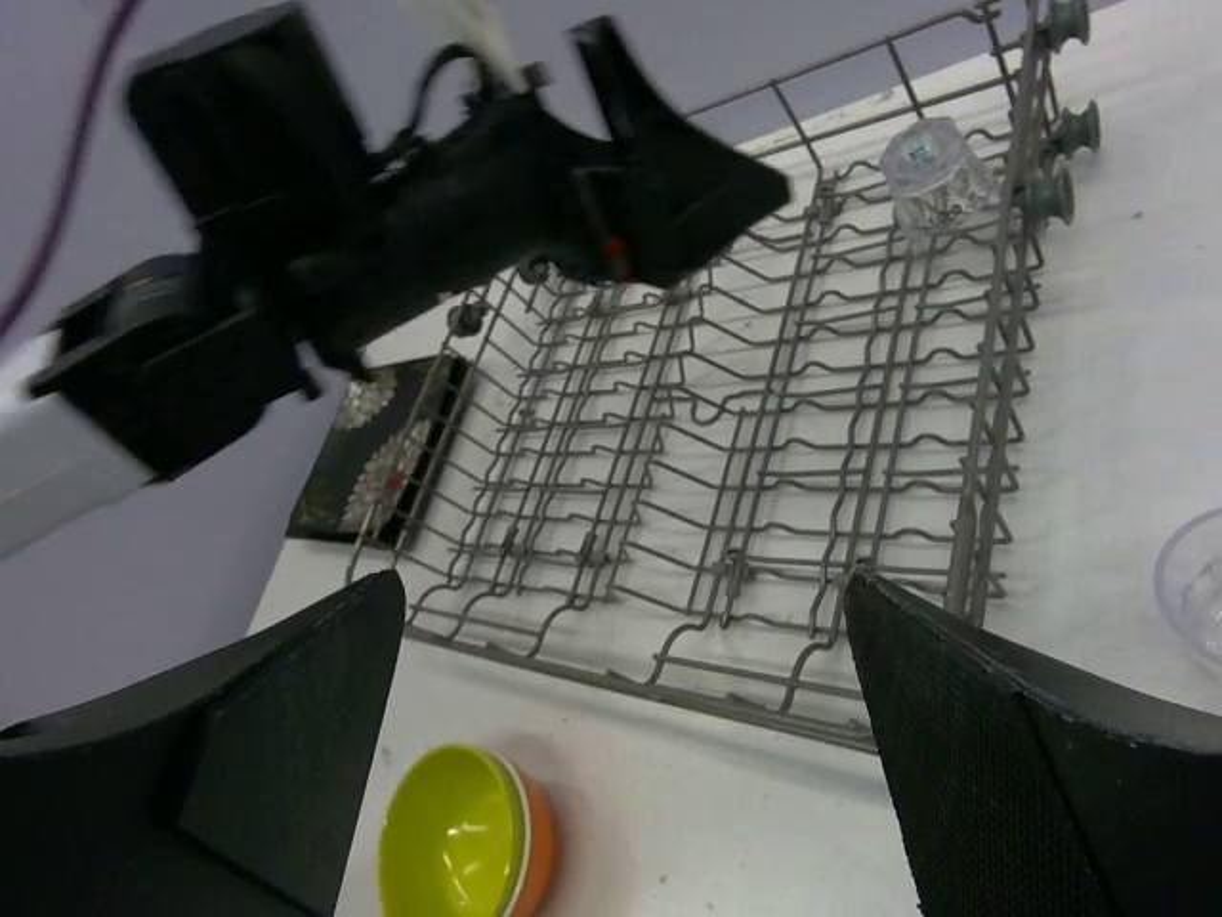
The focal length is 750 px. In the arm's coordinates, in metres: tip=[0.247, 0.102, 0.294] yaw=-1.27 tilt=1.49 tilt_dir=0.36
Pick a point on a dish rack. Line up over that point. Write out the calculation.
Dish rack: pixel (669, 472)
Where the gripper would land: (996, 790)
Error right in the image: about -0.164 m
Error up in the image: about 0.233 m
Image right, in the arm's axes = (cos(yaw), sin(yaw)) = (cos(-1.27), sin(-1.27)) = (0.296, -0.955)
Image up, in the arm's axes = (-sin(yaw), cos(yaw)) = (0.955, 0.296)
Move = error right * image right + error up * image up = -0.164 * (0.296, -0.955) + 0.233 * (0.955, 0.296) = (0.174, 0.226) m
New position = tip + move = (0.247, 0.102) + (0.174, 0.226) = (0.421, 0.328) m
Distance to move = sqrt(0.174^2 + 0.226^2) = 0.285 m
Already lined up (within 0.02 m)? 0.285 >= 0.02, so no
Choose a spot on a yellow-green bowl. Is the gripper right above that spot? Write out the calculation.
Yellow-green bowl: pixel (451, 851)
Where the gripper would land: (996, 790)
Error right in the image: about -0.326 m
Error up in the image: about -0.005 m
Image right, in the arm's axes = (cos(yaw), sin(yaw)) = (cos(-1.27), sin(-1.27)) = (0.296, -0.955)
Image up, in the arm's axes = (-sin(yaw), cos(yaw)) = (0.955, 0.296)
Move = error right * image right + error up * image up = -0.326 * (0.296, -0.955) + (-0.005) * (0.955, 0.296) = (-0.101, 0.310) m
New position = tip + move = (0.247, 0.102) + (-0.101, 0.310) = (0.146, 0.412) m
Distance to move = sqrt((-0.101)^2 + 0.310^2) = 0.326 m
Lined up (within 0.02 m)? 0.326 >= 0.02, so no
